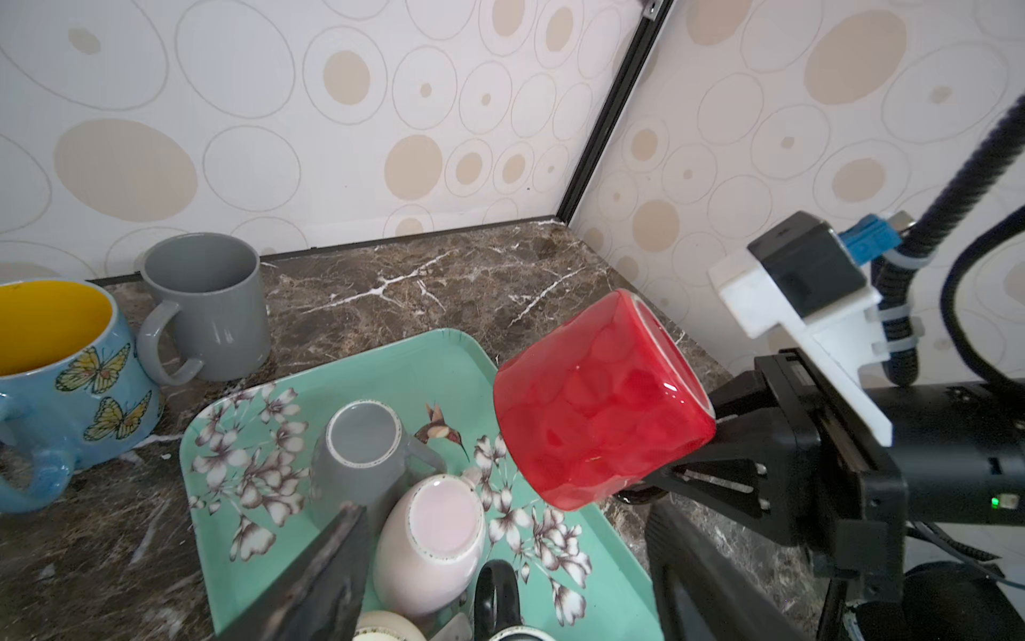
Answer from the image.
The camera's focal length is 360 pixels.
**From the camera's view, would pushing the cream mug seen at 432,535 on its left side make it slide toward the red mug seen at 603,406?
[A] no
[B] yes**
B

**To set a cup at the far right of the pair in the image, next to which object should it go, the red mug seen at 603,406 or the cream mug seen at 432,535?
[A] the red mug
[B] the cream mug**
A

**In a y-up frame laid over the photo, is the y component of the offset vector from the cream mug seen at 432,535 toward the tall grey mug seen at 200,270 positive or negative?
[A] positive
[B] negative**
A

**Comparing closeness to the camera, which of these claims is a mistake: the tall grey mug seen at 200,270 is nearer or the red mug seen at 603,406 is nearer?
[A] the red mug is nearer
[B] the tall grey mug is nearer**
B

